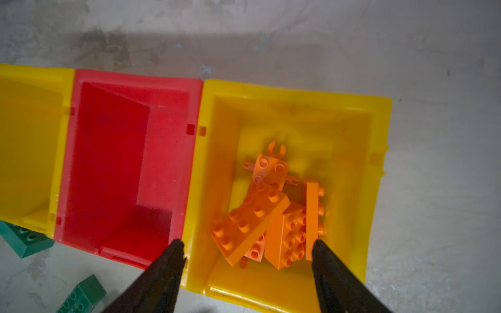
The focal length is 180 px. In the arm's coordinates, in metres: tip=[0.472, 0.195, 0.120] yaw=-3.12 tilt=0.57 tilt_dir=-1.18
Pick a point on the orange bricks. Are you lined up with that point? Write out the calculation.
Orange bricks: at (260, 216)
Spot straight below the gripper: (261, 220)
Gap right in the picture ≈ -0.001 m
Gap up in the picture ≈ 0.002 m
Picture right, in the arm's axes = (cos(yaw), sin(yaw)) = (cos(-3.12), sin(-3.12)) = (-1.000, -0.022)
Picture up, in the arm's axes = (-sin(yaw), cos(yaw)) = (0.022, -1.000)
Move = gap right × picture right + gap up × picture up = -0.001 × (-1.000, -0.022) + 0.002 × (0.022, -1.000) = (0.001, -0.002) m
New position = tip + move = (0.472, 0.195) + (0.001, -0.002) = (0.473, 0.193) m
Length of the move = √(0.001² + (-0.002)²) = 0.002 m
Lined up (within 0.02 m)? 0.002 < 0.02, so yes
